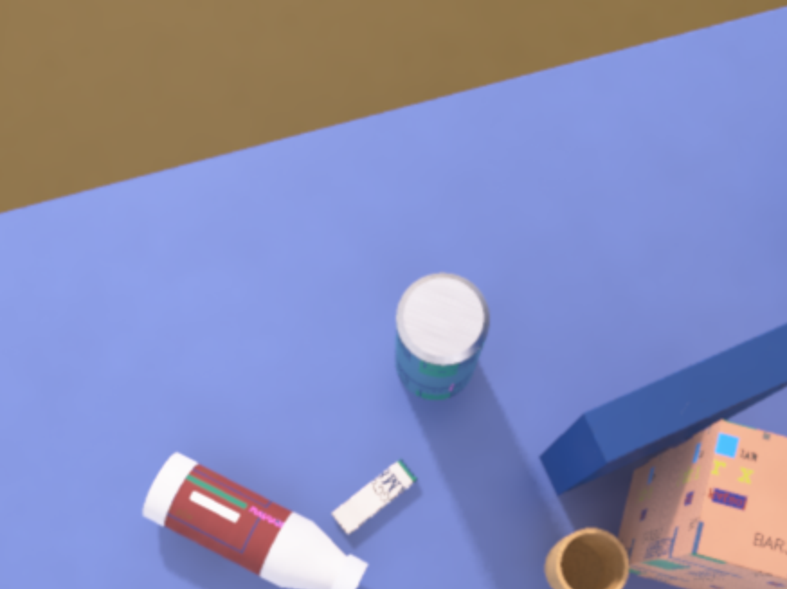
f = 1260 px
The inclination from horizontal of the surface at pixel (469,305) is 2 deg.
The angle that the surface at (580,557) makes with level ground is 0 deg.
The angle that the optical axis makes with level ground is 76 deg.
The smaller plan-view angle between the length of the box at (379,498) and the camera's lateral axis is 39 deg.
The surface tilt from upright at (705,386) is 90 deg.
